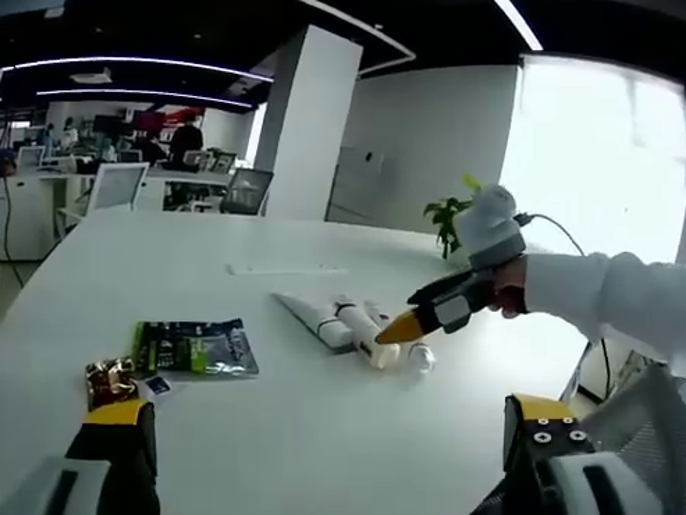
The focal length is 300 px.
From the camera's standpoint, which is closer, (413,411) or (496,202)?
(496,202)

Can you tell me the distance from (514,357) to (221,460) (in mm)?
531

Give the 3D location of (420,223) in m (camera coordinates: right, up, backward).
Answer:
(0.869, 0.382, -3.187)

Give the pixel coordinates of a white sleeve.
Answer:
(640, 309)

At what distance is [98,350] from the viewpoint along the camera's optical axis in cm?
25.7

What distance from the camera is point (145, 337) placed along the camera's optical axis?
31.2 centimetres

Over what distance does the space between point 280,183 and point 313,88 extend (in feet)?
3.688

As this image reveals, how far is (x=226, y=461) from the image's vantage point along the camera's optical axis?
0.195 meters

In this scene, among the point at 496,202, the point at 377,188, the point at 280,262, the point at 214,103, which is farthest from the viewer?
the point at 214,103

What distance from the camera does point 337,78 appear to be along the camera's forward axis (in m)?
2.902

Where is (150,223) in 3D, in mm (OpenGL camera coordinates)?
(-611, 115, -791)

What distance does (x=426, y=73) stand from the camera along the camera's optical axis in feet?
10.243

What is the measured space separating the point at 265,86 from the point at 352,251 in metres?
5.377

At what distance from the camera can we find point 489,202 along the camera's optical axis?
10.10 inches

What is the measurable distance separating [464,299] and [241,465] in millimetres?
257

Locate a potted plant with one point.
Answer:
(450, 219)

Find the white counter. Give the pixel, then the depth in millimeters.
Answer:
(285, 476), 199 millimeters

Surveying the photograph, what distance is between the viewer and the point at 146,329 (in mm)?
328

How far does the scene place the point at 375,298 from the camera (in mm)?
631

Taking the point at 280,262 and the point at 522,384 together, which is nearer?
the point at 522,384
